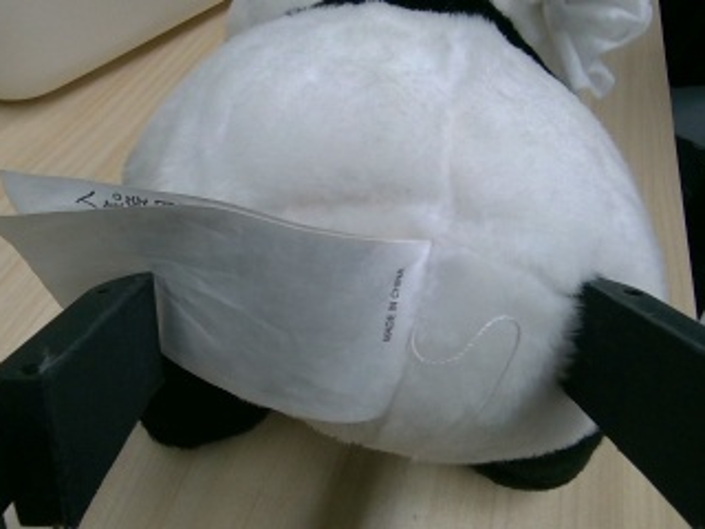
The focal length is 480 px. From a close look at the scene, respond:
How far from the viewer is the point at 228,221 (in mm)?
75

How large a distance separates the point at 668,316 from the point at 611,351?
0.41 inches

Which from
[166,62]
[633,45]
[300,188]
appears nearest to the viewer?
[300,188]

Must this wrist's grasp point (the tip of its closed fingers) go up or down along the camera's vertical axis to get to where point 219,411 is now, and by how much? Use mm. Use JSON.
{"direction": "down", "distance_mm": 41}

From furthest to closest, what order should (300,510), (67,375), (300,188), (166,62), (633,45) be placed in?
(633,45) > (166,62) > (300,510) > (300,188) > (67,375)

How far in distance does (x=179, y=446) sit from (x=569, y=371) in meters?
0.13

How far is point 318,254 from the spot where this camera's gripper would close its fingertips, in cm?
4.0

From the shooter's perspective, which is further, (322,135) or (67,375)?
(322,135)

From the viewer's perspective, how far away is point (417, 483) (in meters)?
0.17

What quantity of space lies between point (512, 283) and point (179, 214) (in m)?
0.06

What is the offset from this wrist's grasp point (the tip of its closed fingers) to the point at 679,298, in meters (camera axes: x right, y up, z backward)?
(0.157, -0.009, -0.129)

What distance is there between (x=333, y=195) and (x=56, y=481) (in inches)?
2.24

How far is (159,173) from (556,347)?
0.264ft

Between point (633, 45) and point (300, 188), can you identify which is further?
point (633, 45)

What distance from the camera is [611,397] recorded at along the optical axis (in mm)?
84

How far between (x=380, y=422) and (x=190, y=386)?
0.07 meters

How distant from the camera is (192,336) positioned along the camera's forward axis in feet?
0.29

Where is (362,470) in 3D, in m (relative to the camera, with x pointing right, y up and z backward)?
(0.003, -0.074, -0.171)

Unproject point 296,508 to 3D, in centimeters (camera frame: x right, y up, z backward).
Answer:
(-1.9, -8.2, -16.0)

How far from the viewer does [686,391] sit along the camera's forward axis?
7.0 cm

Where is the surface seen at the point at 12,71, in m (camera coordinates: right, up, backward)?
(-0.157, 0.089, -0.208)

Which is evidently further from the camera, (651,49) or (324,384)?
(651,49)

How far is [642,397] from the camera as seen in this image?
7.8 centimetres

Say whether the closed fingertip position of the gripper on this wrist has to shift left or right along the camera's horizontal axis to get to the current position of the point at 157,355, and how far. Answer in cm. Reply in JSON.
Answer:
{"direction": "left", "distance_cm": 3.7}

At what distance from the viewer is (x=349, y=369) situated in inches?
3.36

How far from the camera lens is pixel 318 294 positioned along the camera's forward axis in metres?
0.08

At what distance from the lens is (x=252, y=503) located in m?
0.16
